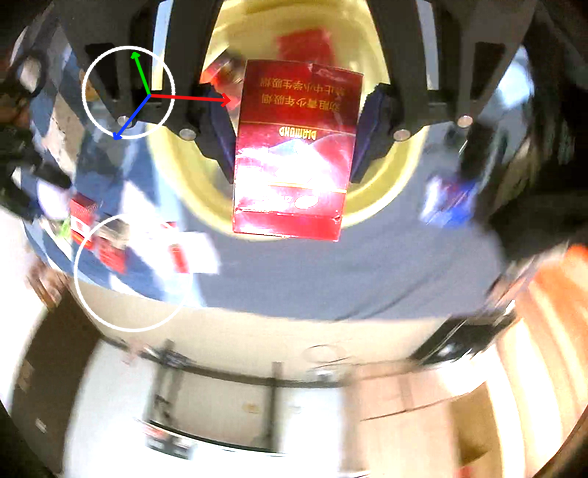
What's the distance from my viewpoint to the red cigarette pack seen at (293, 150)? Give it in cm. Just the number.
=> 9.6
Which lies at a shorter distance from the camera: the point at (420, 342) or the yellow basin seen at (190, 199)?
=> yellow basin seen at (190, 199)
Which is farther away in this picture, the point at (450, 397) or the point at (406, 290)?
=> point at (450, 397)
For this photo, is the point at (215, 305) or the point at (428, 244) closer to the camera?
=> point at (428, 244)
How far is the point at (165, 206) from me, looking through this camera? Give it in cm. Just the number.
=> 24.4
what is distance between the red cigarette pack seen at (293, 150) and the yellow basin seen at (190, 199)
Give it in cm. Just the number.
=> 16.0
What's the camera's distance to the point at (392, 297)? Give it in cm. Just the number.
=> 30.8
